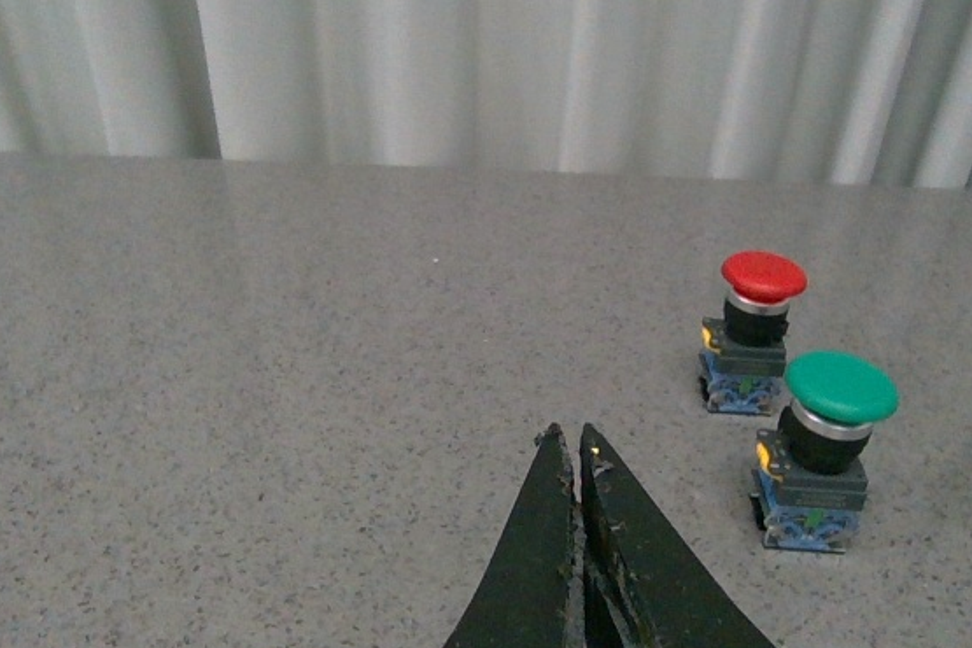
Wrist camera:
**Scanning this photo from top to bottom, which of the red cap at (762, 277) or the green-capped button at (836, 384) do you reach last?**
the green-capped button

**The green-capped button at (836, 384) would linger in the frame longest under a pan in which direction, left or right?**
right

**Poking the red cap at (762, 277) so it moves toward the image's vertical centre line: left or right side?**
right

